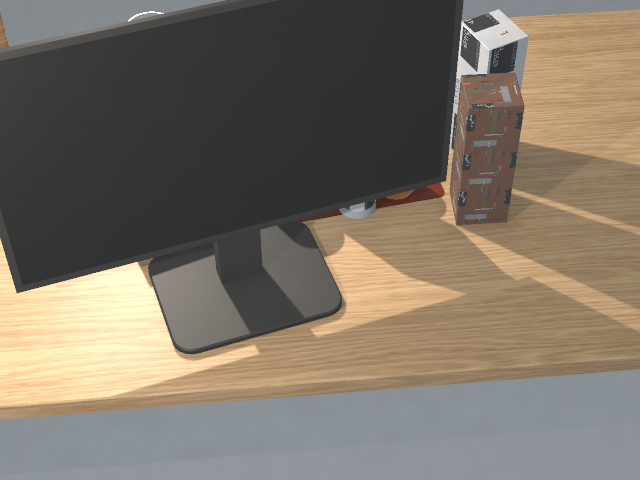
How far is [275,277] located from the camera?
4.967 ft

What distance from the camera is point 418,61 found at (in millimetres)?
1340

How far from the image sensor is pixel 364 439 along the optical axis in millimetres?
2327

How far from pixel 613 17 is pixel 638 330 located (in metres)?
0.65

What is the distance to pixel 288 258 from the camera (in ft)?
5.04

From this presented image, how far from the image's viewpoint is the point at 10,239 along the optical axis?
51.83 inches

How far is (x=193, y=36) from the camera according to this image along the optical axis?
1209mm

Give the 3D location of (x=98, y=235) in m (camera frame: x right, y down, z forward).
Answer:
(-0.254, -0.005, 1.359)

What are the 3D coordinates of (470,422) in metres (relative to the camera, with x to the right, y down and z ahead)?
(0.299, 0.363, 2.352)

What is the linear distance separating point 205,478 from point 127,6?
1556 mm

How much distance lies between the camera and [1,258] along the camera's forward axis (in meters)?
1.55

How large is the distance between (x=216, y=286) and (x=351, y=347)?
19.3cm

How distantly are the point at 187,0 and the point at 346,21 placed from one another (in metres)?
2.15

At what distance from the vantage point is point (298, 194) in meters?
1.43

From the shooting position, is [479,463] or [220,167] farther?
[479,463]

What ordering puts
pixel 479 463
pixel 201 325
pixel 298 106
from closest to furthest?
pixel 298 106, pixel 201 325, pixel 479 463

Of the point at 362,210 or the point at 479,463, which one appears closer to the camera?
the point at 362,210
